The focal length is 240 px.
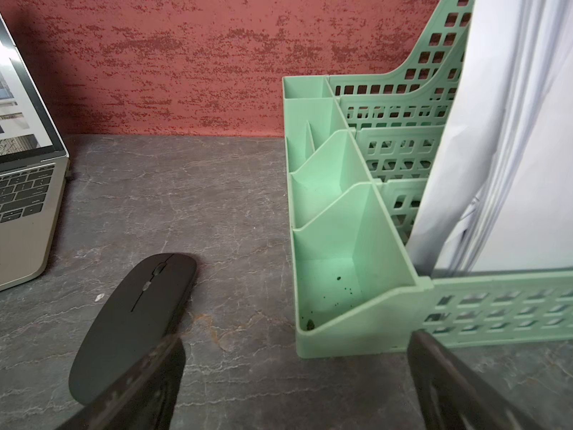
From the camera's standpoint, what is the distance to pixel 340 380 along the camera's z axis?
0.169 m

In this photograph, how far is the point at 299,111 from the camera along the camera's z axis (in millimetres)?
304

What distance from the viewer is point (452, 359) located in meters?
0.078

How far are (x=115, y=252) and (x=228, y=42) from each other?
30.6cm

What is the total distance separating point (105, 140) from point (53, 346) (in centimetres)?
34.8

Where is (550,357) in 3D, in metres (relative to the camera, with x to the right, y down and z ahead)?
(0.192, 0.097, 0.171)

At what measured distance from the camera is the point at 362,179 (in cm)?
19.1

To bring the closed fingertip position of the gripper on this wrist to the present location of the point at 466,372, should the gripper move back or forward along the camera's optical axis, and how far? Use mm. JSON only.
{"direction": "back", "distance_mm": 25}

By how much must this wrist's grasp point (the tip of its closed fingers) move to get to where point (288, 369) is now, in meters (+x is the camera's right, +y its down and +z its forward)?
(-0.002, 0.054, 0.079)

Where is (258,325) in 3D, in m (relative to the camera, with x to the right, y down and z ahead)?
(-0.023, 0.084, 0.197)

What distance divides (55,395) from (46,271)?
122mm

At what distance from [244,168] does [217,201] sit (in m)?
0.073

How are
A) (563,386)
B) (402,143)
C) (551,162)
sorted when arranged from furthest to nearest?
(402,143) → (563,386) → (551,162)

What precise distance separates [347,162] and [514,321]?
0.543 feet

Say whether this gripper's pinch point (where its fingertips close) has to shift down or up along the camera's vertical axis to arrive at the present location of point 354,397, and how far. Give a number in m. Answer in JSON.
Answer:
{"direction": "down", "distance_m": 0.065}

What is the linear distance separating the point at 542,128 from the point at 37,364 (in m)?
0.339

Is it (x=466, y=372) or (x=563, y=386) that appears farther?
(x=563, y=386)

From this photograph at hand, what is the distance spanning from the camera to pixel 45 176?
1.115ft

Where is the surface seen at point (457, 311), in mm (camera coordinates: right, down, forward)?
(105, 55, 145)

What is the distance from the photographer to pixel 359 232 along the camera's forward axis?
203mm

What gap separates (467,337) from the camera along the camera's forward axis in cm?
17.0

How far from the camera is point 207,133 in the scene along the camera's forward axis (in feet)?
1.477

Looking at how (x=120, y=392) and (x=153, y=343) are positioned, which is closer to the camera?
(x=120, y=392)

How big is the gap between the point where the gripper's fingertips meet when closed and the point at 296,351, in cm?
9.8

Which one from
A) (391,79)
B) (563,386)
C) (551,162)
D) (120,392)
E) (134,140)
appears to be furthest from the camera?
(134,140)

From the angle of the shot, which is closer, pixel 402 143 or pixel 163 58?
pixel 402 143

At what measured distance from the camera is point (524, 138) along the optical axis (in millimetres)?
106
